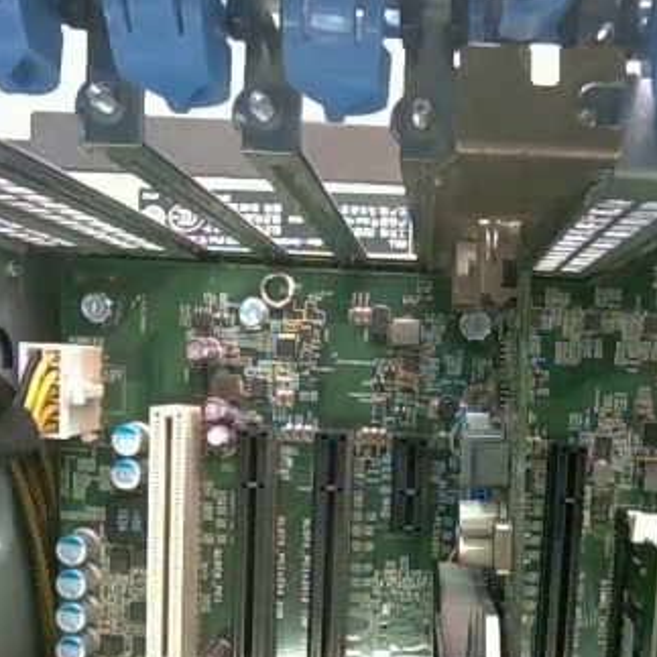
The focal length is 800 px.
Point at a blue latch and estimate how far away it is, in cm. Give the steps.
Pixel: (336, 21)
Opposite edges: (284, 41), (383, 37)
Apparent span = √((383 − 284)² + (41 − 37)²) = 99 px
True span ≈ 1.1 cm
Depth = focal length × true span ÷ apparent span = 800 × 1.1 ÷ 99 = 8.9 cm
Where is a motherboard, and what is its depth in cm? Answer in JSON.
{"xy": [316, 359], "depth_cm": 21.2}
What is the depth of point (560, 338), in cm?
21.1
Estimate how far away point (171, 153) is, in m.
0.110
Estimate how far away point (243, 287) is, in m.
0.210
